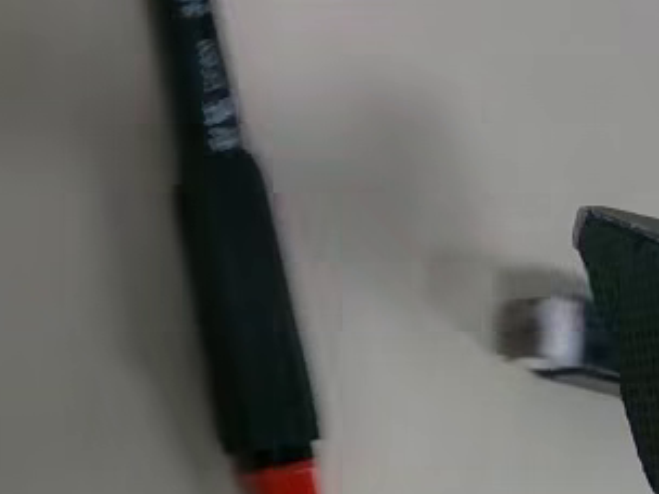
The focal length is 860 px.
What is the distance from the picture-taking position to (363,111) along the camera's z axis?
0.501ft

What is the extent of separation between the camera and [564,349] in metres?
0.145

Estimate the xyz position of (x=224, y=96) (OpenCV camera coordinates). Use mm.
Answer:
(-17, -24, 134)

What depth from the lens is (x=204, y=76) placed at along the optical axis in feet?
0.439

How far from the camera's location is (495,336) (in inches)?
5.90

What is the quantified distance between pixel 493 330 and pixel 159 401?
0.057m

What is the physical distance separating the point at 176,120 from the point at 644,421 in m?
0.079

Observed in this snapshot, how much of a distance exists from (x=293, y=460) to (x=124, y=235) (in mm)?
42

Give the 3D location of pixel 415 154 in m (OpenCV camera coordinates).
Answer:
(0.015, -0.017, 0.154)

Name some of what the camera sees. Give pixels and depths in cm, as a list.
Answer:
- marker (222, 209): 12.9 cm

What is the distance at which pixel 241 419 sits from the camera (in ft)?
0.407

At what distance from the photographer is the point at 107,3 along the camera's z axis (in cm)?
14.1

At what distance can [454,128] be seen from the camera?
0.158 meters

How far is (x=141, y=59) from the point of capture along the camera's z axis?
141 mm

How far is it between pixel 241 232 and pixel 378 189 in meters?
0.031
